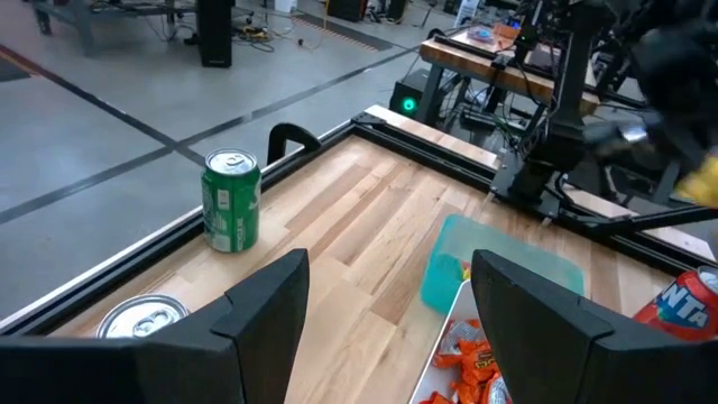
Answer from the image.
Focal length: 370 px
> how much further does the gripper need to advance to be level with the green can at [232, 175]
Report lengths in centimetres. A rough figure will do. Digits only.
28
> How far must you still advance to be level with the silver soda can at [148, 312] in centimetres? A rough figure will do. Digits only.
11
> Test item: indicate whether the green can at [232, 175] is located left or right of the gripper.
left
